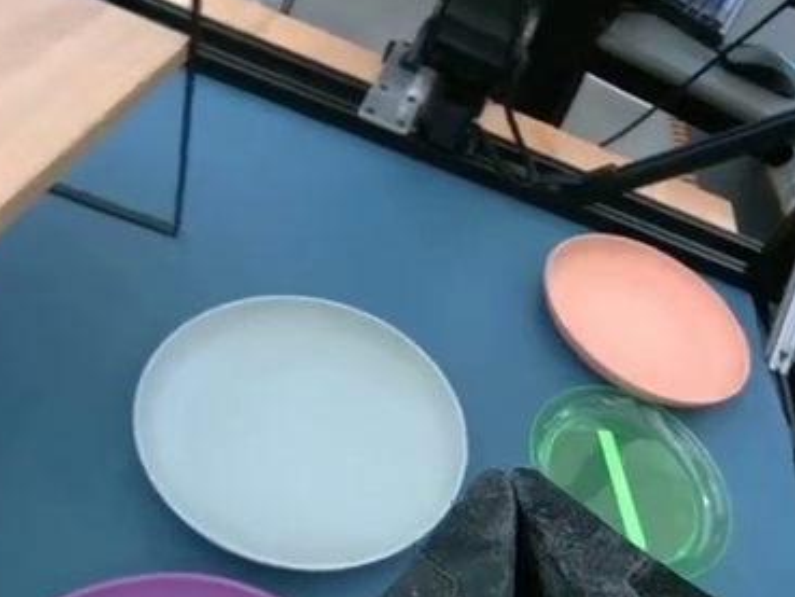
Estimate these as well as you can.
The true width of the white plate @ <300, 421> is 7 inches.
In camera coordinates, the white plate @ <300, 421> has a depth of 17 inches.
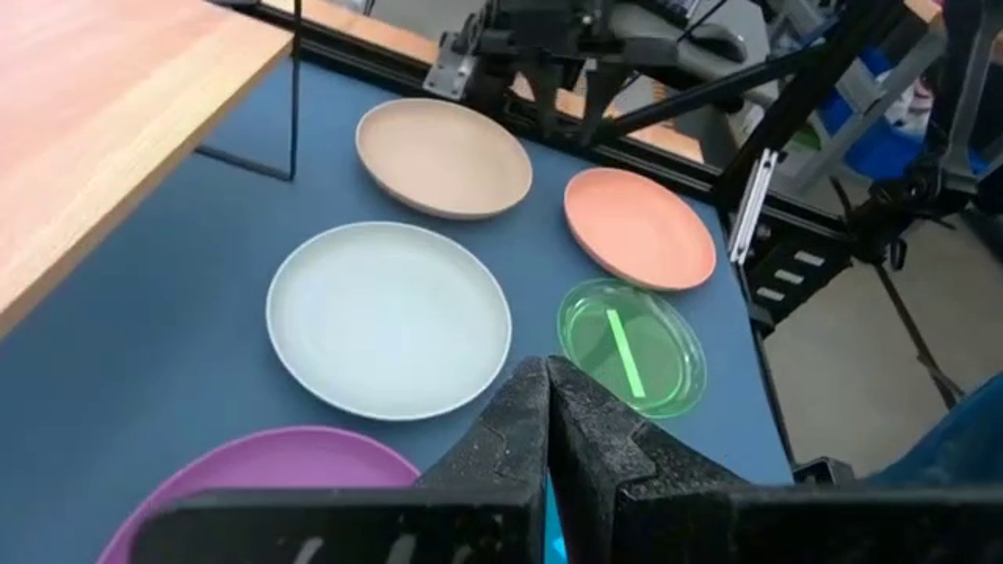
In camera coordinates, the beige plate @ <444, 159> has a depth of 23 inches.
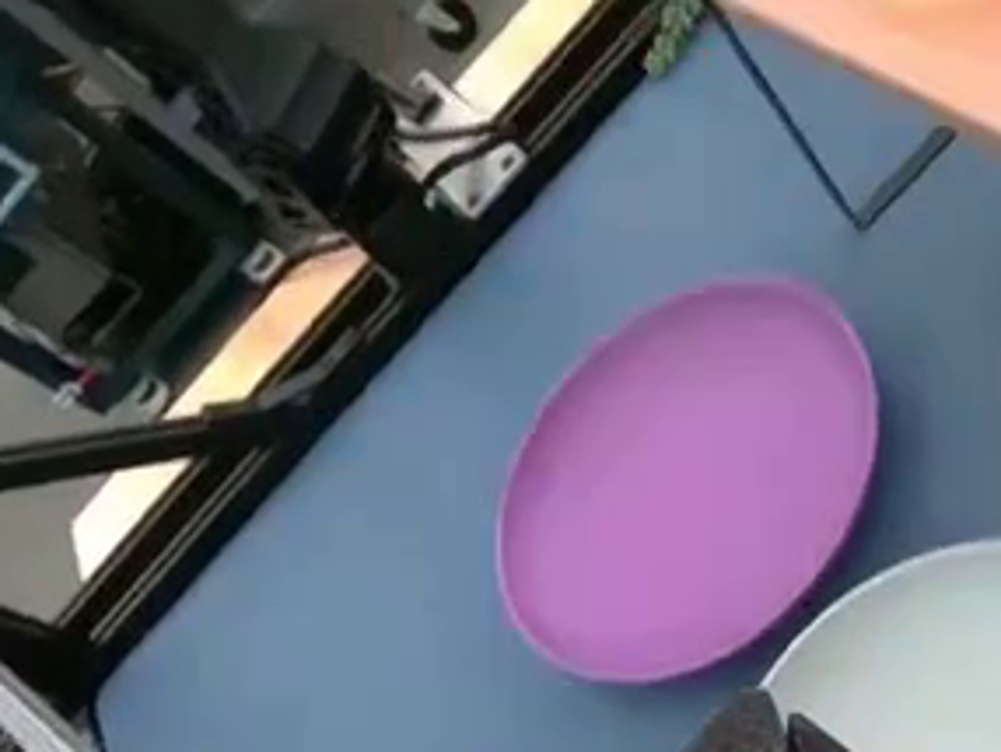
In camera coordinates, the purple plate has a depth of 20 inches.
